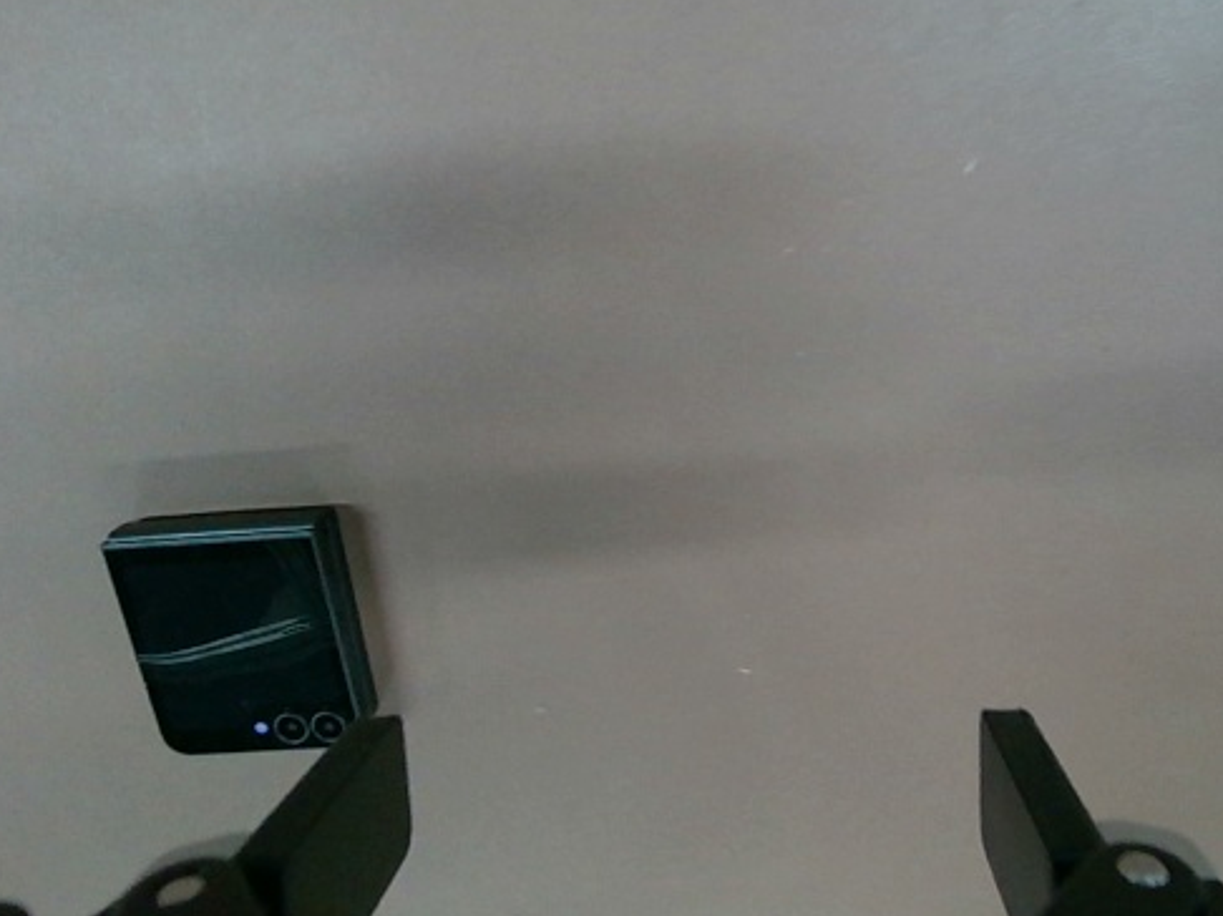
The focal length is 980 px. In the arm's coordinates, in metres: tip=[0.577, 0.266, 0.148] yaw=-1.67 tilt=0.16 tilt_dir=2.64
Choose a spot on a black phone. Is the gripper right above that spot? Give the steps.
Black phone: at (240, 612)
Where the gripper would land: (749, 442)
Offset right in the image ≈ -0.165 m
Offset up in the image ≈ -0.054 m
Image right, in the arm's axes = (cos(yaw), sin(yaw)) = (cos(-1.67), sin(-1.67)) = (-0.099, -0.995)
Image up, in the arm's axes = (-sin(yaw), cos(yaw)) = (0.995, -0.099)
Move = offset right * image right + offset up * image up = -0.165 * (-0.099, -0.995) + (-0.054) * (0.995, -0.099) = (-0.037, 0.170) m
Goal = tip + move = (0.577, 0.266) + (-0.037, 0.170) = (0.540, 0.436) m
Distance to move = sqrt((-0.037)^2 + 0.170^2) = 0.174 m
Lined up (within 0.02 m)? 0.174 >= 0.02, so no
